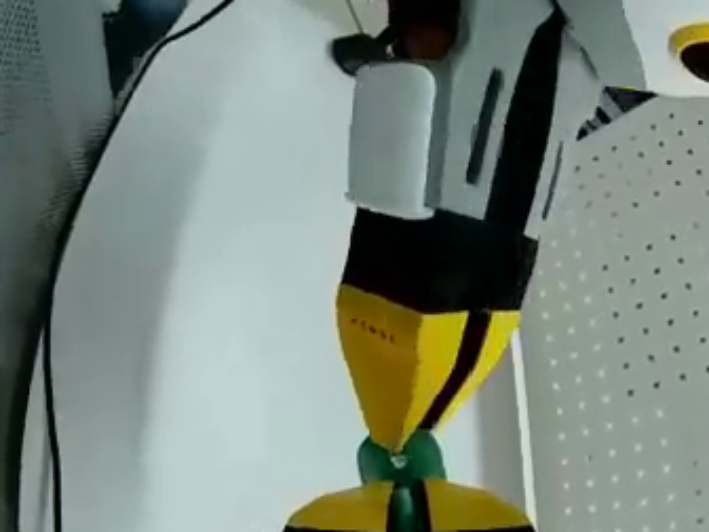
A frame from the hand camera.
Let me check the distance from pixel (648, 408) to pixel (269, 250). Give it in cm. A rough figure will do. 34 cm
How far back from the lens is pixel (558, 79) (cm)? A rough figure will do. 11 cm
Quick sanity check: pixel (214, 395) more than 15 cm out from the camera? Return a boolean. true
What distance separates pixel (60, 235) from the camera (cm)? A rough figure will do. 24 cm
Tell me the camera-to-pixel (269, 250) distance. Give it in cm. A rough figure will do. 33 cm
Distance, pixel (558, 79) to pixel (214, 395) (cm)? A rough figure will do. 25 cm
